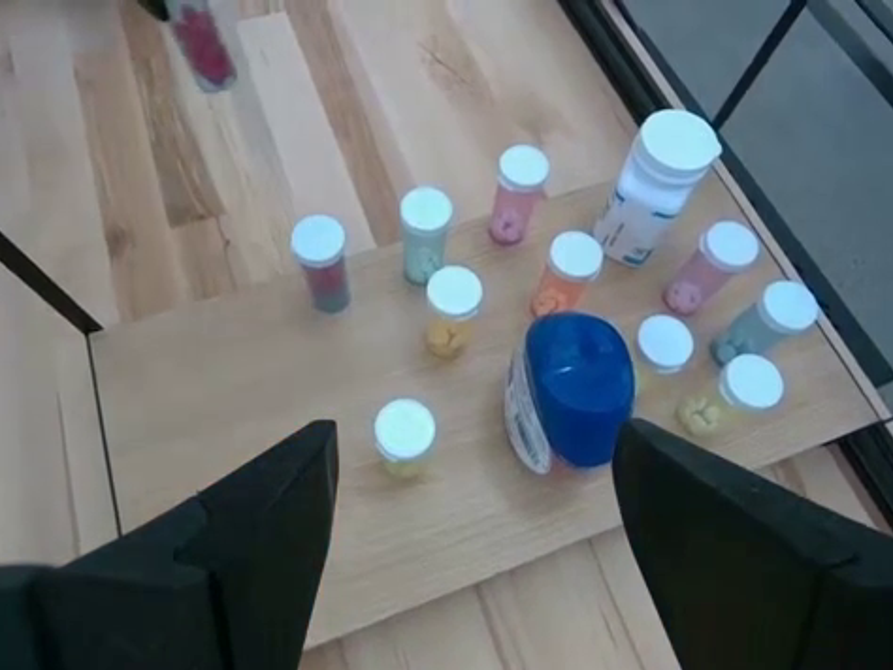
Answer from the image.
Query: Can you tell me if the wide white cap at 404,424 is right or left of the wider blue bottle in this shot?
Result: Left.
Query: What should the robot do to move the wide white cap at 404,424 to where the slim vial at 524,160 is? Give the distances along the camera's left/right, up/down and forward/back.
Result: Right: 6.2 cm, up: 13.2 cm, forward: 5.9 cm.
Query: Down or up in the picture: which way must the slim vial go to end up at the wider blue bottle?
Result: Down.
